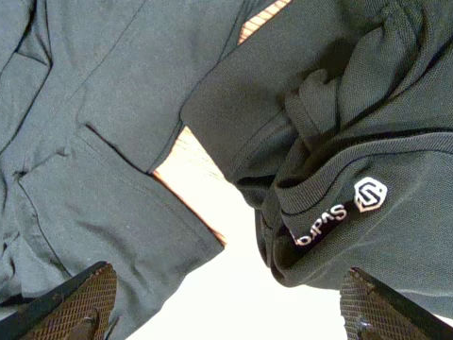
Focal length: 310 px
how far ahead along the gripper direction is the dark cloth located at x=364, y=93
Answer in cm.

8cm in the pointing direction.

How much must you move, and which ways, to put your fingers on the small white logo located at x=371, y=189? Answer in cm.

Move the gripper 7cm to the right, 0cm up and 6cm forward.

Align with the dark cloth located at x=364, y=93: left or right?

Right!

